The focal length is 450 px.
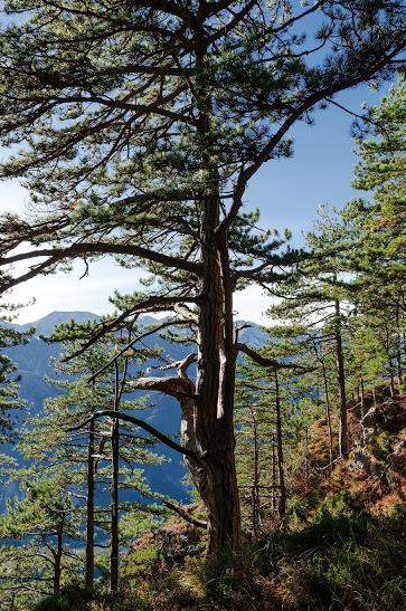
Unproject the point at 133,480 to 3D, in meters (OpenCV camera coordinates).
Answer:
(-2.61, 6.60, 16.66)

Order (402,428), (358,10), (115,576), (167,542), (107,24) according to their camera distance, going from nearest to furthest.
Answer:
(358,10), (107,24), (115,576), (402,428), (167,542)

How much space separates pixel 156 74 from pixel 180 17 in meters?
0.86

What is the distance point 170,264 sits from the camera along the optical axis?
7.05 meters

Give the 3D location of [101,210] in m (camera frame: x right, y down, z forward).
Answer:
(-1.32, -1.23, 5.88)

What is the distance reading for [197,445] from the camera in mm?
6793

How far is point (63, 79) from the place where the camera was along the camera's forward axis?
6.45 metres

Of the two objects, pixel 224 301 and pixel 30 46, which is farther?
pixel 224 301

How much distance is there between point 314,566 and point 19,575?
16014mm

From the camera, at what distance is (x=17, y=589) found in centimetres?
1518

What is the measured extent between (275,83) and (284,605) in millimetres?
5160

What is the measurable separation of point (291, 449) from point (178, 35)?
102 feet

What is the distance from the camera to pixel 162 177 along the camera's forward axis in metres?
6.09

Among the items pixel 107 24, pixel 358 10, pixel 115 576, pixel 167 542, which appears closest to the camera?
pixel 358 10

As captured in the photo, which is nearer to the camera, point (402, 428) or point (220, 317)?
point (220, 317)

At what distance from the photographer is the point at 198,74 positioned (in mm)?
5295

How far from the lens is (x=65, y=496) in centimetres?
1627

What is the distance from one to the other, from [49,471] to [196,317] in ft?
46.6

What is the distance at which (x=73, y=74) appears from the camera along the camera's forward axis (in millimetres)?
6410

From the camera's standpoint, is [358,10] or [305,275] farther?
[305,275]

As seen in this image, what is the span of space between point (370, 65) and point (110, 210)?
3480 mm

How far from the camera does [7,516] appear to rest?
15879 mm

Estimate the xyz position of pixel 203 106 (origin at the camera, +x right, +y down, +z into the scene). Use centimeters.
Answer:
(0, -241, 558)
